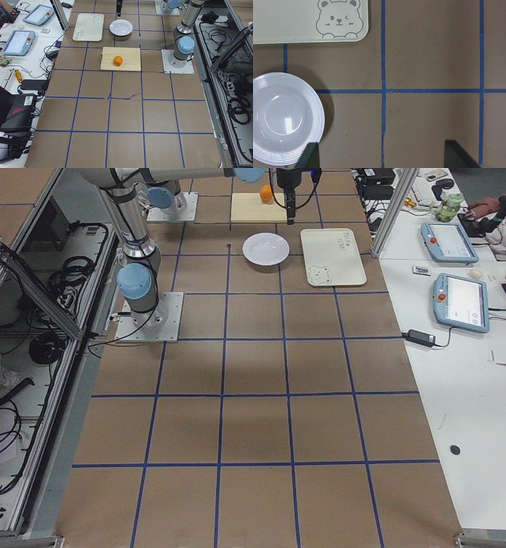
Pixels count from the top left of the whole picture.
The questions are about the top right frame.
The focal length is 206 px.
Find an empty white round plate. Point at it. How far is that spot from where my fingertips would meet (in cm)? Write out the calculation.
Where the fingertips would meet: at (380, 145), depth ≈ 16.0 cm
Empty white round plate: at (277, 124), depth ≈ 51.1 cm
Ahead = object depth - fingertip depth = 51.1 - 16.0 = 35.1 cm
Right of the fingertips ≈ -22.9 cm
Down from the fingertips ≈ 7.3 cm
Distance = √(ahead² + right² + down²) = √(35.1² + (-22.9)² + 7.3²) = 42.5 cm
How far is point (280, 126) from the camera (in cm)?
51.1
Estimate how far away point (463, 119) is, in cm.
50.2
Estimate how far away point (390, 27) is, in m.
0.504
